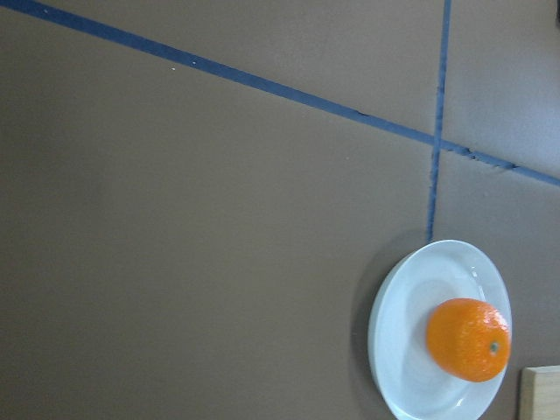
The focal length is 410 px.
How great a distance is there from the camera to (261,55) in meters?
0.327

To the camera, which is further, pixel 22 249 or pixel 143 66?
pixel 143 66

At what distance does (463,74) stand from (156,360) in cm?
41.0

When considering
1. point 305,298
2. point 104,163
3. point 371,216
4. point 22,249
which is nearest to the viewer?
point 22,249

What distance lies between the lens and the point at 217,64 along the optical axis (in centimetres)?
30.9

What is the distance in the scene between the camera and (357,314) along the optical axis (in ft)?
1.204

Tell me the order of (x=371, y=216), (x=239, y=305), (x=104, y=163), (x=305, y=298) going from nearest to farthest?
1. (x=104, y=163)
2. (x=239, y=305)
3. (x=305, y=298)
4. (x=371, y=216)

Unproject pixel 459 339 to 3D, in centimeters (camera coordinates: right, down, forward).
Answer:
(16.1, 11.4, 36.5)

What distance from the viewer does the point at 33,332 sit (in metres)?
0.252

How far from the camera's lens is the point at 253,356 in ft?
1.047

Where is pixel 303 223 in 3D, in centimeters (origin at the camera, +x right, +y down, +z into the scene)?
(1.9, 0.9, 34.2)

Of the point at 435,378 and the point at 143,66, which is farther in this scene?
the point at 435,378

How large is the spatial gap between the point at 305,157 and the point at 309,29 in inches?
4.36

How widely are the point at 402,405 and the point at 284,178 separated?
0.238 m

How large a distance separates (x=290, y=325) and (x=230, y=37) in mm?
235

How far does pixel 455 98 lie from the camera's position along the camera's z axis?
432 mm

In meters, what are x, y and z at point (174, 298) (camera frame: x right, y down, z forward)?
(-0.076, 0.062, 0.292)

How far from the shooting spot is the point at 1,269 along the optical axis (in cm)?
24.5

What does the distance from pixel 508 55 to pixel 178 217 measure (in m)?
0.431

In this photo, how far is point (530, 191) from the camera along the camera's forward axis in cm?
49.1

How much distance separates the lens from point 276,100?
33.2cm

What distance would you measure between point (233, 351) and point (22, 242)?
16.3 centimetres
